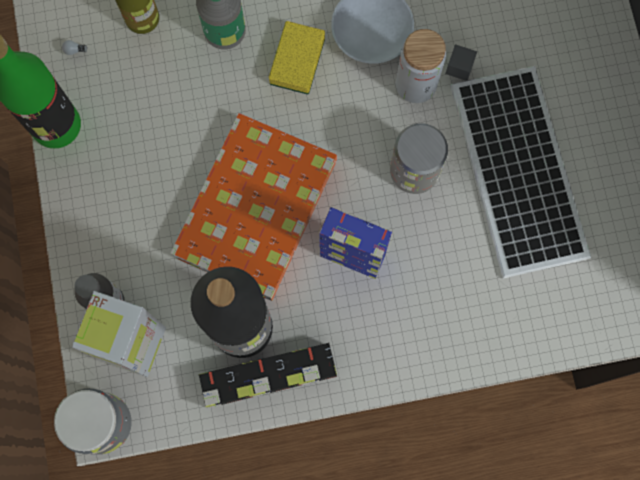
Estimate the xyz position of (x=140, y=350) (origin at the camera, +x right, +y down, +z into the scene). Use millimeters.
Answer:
(-236, 145, 1333)

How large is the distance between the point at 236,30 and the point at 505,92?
40.9 cm

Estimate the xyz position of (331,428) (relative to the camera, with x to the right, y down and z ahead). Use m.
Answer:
(0.026, 0.424, 2.283)

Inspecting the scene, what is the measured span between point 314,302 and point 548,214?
361 millimetres

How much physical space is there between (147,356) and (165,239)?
0.185 meters

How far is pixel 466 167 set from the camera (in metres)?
1.501

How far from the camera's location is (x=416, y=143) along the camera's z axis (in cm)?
139.5

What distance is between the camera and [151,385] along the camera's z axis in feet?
4.708

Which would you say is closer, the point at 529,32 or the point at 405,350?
the point at 405,350

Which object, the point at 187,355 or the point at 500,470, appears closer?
the point at 187,355

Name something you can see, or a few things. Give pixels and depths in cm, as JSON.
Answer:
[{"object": "keyboard", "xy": [519, 172], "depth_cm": 148.2}, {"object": "book", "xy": [255, 203], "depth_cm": 145.8}]

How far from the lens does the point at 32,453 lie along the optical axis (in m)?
2.170

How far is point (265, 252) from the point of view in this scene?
1.443 meters

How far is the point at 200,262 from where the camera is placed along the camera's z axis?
4.725ft

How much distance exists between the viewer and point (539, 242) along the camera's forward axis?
1.459 meters

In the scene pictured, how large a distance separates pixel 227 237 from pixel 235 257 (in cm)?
3.1

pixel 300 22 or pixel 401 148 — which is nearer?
pixel 401 148

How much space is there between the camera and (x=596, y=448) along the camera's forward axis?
2.271m
